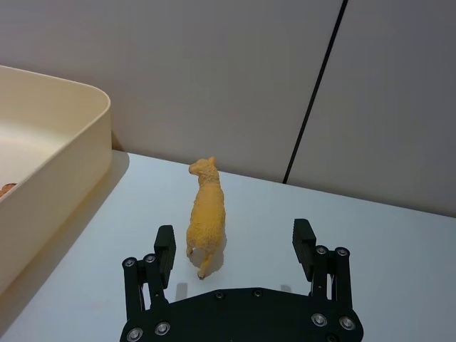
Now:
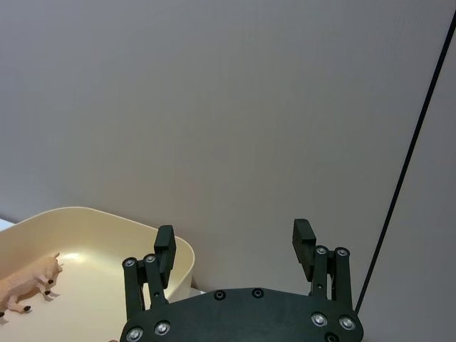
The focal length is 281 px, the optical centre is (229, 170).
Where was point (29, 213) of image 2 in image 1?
out of view
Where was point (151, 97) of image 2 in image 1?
out of view
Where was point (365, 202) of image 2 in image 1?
[315, 16]
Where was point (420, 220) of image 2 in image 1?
[372, 34]
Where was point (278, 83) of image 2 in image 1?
out of view
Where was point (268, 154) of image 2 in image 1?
out of view
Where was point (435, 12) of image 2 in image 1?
out of view
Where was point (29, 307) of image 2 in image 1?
out of view
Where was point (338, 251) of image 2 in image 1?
on the gripper
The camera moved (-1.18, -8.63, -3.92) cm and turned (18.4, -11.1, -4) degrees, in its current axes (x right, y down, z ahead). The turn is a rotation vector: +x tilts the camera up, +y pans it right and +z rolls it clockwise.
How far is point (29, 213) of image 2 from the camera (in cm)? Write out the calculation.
In image 1: out of view, so can't triangulate
Depth ≈ 49.6 cm
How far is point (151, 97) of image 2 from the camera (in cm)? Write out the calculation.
In image 1: out of view, so can't triangulate
Depth ≈ 35.4 cm
